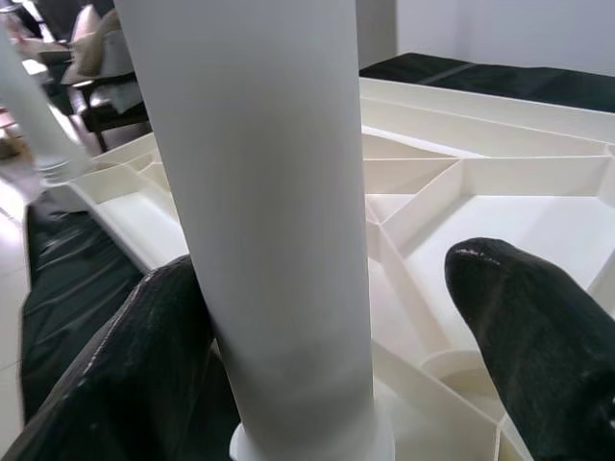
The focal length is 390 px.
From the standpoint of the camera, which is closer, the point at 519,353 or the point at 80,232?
the point at 519,353

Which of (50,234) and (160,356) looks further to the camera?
(50,234)

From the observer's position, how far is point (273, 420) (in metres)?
0.08

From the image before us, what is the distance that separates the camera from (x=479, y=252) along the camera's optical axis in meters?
0.09

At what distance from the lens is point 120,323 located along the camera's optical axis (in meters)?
0.07

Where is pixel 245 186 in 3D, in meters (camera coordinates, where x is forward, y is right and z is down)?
(0.060, -0.010, -0.007)

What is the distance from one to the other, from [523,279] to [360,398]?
0.04 metres

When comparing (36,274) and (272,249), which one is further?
(36,274)

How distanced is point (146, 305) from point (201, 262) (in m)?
0.01

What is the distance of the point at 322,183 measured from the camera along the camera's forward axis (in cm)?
6.3

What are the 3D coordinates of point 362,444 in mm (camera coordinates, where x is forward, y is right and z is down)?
(89, 13, 50)

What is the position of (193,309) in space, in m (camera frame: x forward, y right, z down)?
(0.076, -0.022, 0.016)

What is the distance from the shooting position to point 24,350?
0.859 feet

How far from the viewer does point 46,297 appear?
304 mm

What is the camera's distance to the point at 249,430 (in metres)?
0.09

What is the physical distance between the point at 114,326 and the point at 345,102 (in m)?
0.05

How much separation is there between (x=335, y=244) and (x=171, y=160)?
0.03 metres

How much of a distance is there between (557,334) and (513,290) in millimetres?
12

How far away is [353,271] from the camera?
0.07 m

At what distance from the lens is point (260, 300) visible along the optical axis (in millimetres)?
69
